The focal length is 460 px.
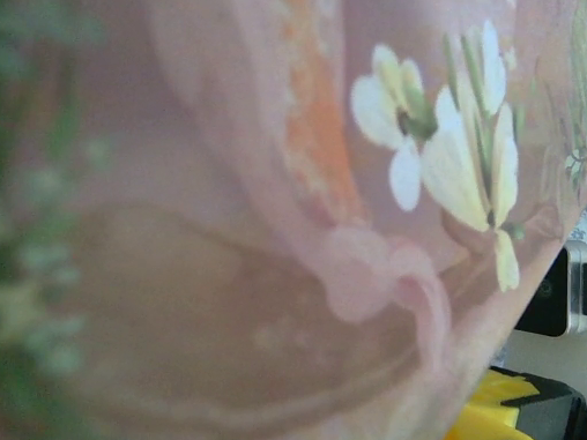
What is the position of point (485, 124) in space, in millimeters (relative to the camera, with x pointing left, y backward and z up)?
(-32, -73, 16)

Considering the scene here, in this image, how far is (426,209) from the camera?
0.208 feet

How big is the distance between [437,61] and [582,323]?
170mm

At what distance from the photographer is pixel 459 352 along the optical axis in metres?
0.07

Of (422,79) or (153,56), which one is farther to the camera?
(422,79)

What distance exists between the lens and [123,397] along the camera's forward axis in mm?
41

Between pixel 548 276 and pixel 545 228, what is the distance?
115mm

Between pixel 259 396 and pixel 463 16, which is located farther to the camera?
pixel 463 16

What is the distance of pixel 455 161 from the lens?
0.222 feet

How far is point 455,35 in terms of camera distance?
0.07 m

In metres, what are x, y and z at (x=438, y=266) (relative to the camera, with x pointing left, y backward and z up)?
(-0.021, -0.064, -0.007)

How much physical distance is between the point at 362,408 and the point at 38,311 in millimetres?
36

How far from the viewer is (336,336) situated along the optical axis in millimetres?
53

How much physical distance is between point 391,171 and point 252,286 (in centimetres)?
2.5

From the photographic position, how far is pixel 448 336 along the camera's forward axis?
0.06m

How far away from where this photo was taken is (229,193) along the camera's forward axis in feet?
0.15

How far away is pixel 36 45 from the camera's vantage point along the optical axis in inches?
1.53

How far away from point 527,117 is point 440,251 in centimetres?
3.9

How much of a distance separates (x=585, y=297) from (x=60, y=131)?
20.5 centimetres

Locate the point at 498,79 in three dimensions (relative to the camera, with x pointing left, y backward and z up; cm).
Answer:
(-3.6, -7.6, 2.5)
